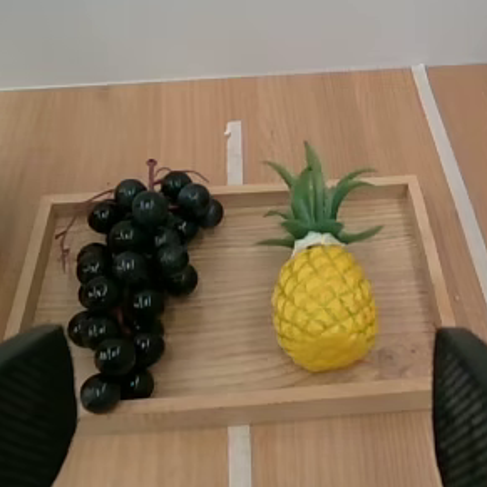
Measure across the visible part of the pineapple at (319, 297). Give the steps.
Real size ≈ 11.5 cm
Edges: (317, 370), (324, 176)
Size in pixels = √((324 - 317)² + (370 - 176)²) = 194 px
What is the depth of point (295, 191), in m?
0.388
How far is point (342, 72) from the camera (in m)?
0.573
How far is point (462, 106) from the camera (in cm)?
54.5
